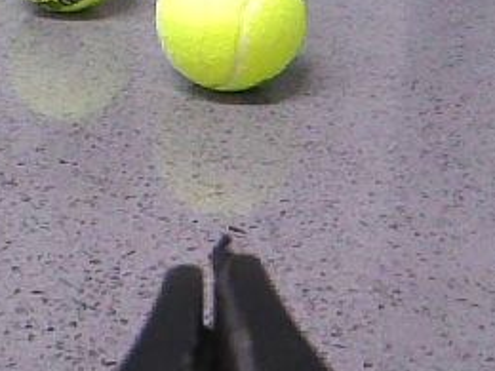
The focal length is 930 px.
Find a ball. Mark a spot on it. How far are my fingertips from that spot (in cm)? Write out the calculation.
Where the fingertips would meet: at (221, 332), depth ≈ 11.7 cm
Ball: at (231, 6), depth ≈ 39.5 cm
Forward = object depth − fingertip depth = 39.5 − 11.7 = 27.8 cm
Right of the fingertips ≈ 1.1 cm
Down from the fingertips ≈ -6.1 cm
Total distance = √(forward² + right² + down²) = √(27.8² + 1.1² + (-6.1)²) = 28.5 cm
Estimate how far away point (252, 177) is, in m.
0.352
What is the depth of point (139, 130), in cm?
38.7
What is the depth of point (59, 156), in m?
0.362
